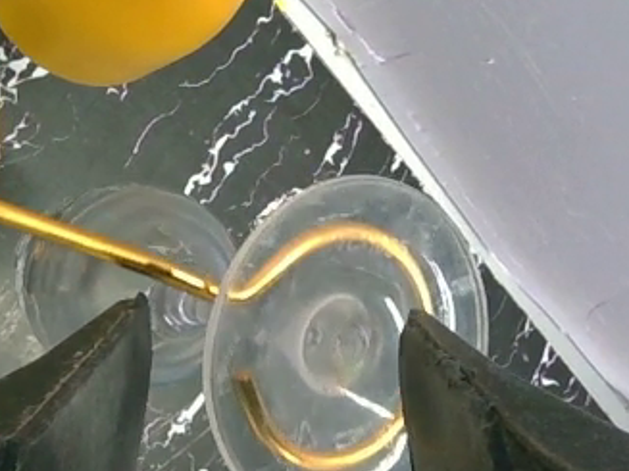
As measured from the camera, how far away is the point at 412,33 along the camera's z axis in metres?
0.49

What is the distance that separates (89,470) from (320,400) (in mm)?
55

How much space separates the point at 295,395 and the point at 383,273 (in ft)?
0.10

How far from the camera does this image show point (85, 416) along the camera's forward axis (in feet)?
0.33

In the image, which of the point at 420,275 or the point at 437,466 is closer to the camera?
the point at 437,466

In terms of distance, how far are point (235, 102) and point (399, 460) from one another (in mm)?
350

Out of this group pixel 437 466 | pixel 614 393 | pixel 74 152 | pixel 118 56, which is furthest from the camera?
pixel 614 393

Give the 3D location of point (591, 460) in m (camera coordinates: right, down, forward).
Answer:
(0.028, 0.023, 0.077)

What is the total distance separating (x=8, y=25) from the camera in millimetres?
252

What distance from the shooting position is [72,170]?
16.46 inches

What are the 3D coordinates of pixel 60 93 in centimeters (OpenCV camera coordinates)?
(-14.1, -7.9, 41.3)

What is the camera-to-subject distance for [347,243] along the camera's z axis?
0.15m

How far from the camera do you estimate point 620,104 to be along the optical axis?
1.441 ft

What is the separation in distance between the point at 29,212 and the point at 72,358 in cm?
3.0

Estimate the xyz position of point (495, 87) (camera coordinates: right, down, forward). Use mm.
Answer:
(115, -95, 486)

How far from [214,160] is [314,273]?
33.4 cm

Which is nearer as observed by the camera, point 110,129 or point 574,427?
point 574,427

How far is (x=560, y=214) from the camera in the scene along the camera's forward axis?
0.55 meters

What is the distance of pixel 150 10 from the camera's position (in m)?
0.22

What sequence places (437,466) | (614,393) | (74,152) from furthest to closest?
(614,393) > (74,152) > (437,466)

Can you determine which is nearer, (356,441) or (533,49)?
(356,441)

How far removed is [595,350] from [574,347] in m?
0.02

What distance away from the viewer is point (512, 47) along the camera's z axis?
450 mm
